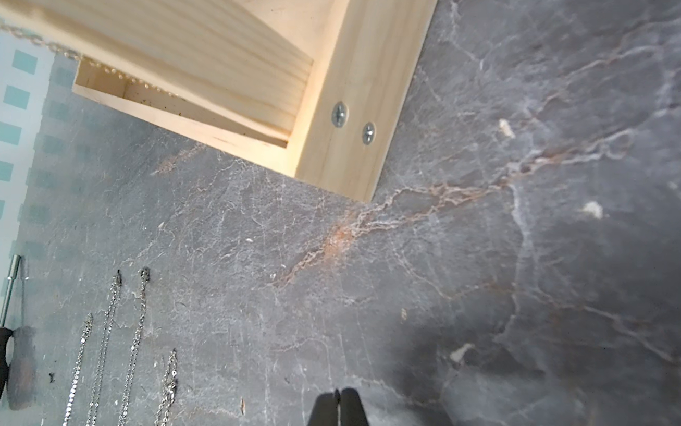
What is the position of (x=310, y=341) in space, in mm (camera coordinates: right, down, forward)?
(-11, 46, 133)

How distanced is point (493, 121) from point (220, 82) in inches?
2.99

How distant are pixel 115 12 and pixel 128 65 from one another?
10 millimetres

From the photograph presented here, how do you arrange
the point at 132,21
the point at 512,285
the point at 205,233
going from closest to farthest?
the point at 132,21 < the point at 512,285 < the point at 205,233

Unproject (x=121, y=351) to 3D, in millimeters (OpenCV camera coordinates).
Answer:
(-151, 89, 237)

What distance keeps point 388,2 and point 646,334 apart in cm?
10.2

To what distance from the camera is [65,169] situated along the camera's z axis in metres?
0.420

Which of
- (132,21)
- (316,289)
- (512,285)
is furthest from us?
(316,289)

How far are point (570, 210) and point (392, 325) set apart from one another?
5.9 centimetres

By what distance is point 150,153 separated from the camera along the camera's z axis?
26.2 centimetres

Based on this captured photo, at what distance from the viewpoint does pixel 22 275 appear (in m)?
0.487

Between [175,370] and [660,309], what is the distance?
0.205 metres

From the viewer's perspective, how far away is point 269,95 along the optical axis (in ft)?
0.310

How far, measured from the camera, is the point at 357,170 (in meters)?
0.116

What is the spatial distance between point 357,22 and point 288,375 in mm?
118

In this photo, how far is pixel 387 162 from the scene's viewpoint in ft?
0.408

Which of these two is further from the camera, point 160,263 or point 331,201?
point 160,263

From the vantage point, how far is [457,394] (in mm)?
96

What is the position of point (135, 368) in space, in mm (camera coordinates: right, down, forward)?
(-130, 92, 219)

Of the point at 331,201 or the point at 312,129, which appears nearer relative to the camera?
the point at 312,129

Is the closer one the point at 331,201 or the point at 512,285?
the point at 512,285

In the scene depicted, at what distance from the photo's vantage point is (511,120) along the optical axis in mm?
100

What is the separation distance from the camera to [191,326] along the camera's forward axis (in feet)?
0.614
